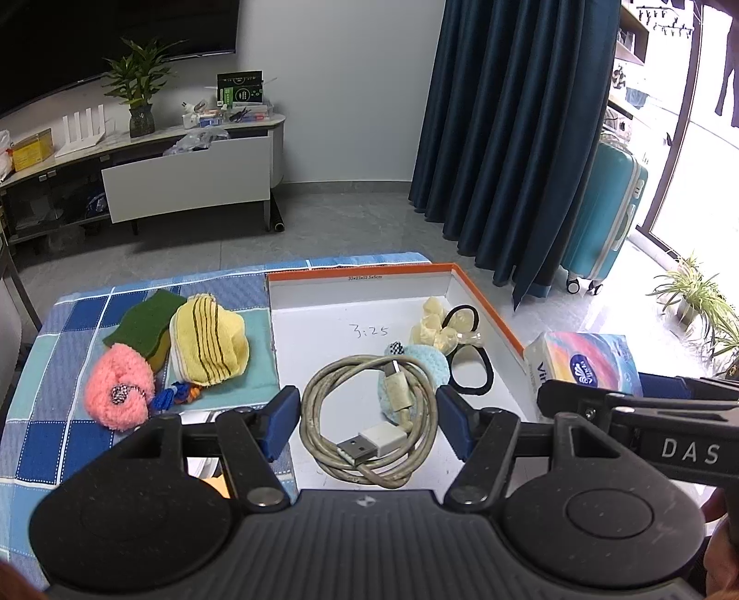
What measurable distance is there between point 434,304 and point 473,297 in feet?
0.191

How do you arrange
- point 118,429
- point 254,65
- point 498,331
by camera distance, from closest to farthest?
point 118,429 < point 498,331 < point 254,65

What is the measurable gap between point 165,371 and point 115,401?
7.8 centimetres

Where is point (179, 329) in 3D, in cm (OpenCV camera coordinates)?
(-17.2, 1.1, 27.8)

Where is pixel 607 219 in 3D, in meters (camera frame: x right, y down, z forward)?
(0.872, -0.356, 1.016)

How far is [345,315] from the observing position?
0.385 metres

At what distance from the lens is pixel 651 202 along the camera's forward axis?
5.719 ft

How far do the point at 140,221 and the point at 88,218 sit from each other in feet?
1.050

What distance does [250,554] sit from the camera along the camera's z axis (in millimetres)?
43

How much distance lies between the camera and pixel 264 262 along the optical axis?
3.718ft

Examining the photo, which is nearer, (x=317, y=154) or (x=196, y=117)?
(x=196, y=117)

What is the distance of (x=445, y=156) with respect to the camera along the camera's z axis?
51.62 inches

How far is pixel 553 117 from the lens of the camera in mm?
791

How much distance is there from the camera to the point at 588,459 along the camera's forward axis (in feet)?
0.209

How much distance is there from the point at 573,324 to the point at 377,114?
1249 millimetres

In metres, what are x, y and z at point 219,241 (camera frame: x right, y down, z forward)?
(-0.572, -0.286, 1.207)

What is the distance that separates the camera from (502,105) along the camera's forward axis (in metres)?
0.942

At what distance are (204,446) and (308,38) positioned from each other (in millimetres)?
1589

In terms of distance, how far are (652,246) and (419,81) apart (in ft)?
6.305

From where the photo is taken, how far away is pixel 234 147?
0.941 metres

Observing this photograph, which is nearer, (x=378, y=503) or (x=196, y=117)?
(x=378, y=503)

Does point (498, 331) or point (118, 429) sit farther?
point (498, 331)

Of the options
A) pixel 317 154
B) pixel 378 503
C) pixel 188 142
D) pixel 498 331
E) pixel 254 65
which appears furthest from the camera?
pixel 317 154
